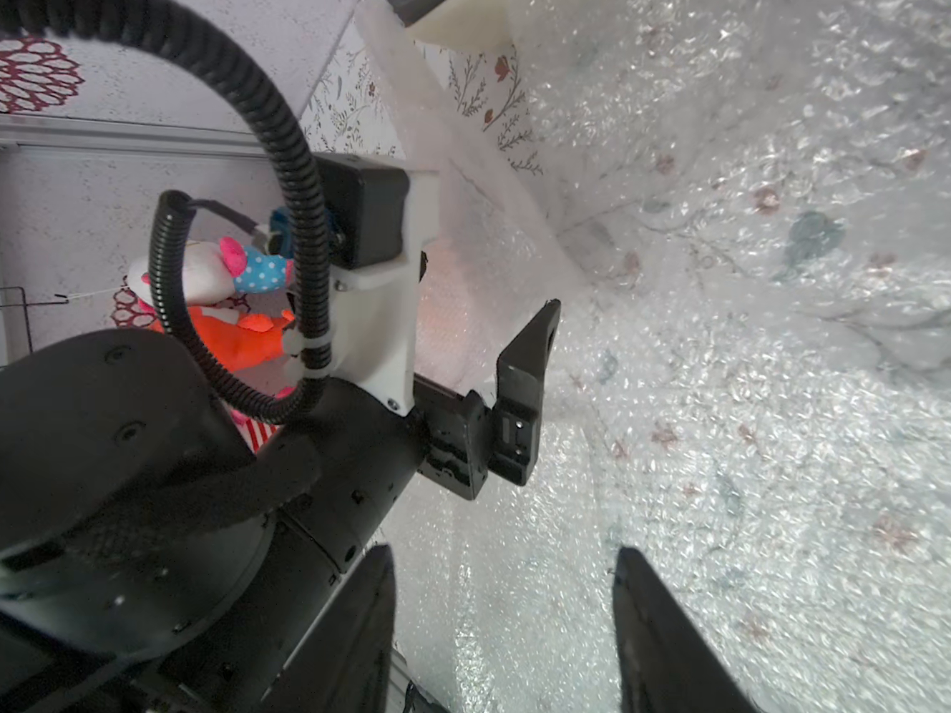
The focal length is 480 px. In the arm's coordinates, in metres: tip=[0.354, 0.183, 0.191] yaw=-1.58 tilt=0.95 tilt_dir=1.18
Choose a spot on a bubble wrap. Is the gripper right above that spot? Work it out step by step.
Bubble wrap: at (864, 93)
Where the gripper would land: (841, 391)
Offset right in the picture ≈ -0.002 m
Offset up in the picture ≈ 0.112 m
Picture right, in the arm's axes = (cos(yaw), sin(yaw)) = (cos(-1.58), sin(-1.58)) = (-0.009, -1.000)
Picture up, in the arm's axes = (-sin(yaw), cos(yaw)) = (1.000, -0.009)
Move = offset right * picture right + offset up * picture up = -0.002 * (-0.009, -1.000) + 0.112 * (1.000, -0.009) = (0.112, 0.001) m
Goal = tip + move = (0.354, 0.183) + (0.112, 0.001) = (0.466, 0.184) m
Distance to move = sqrt(0.112^2 + 0.001^2) = 0.112 m
Lined up (within 0.02 m)? 0.112 >= 0.02, so no
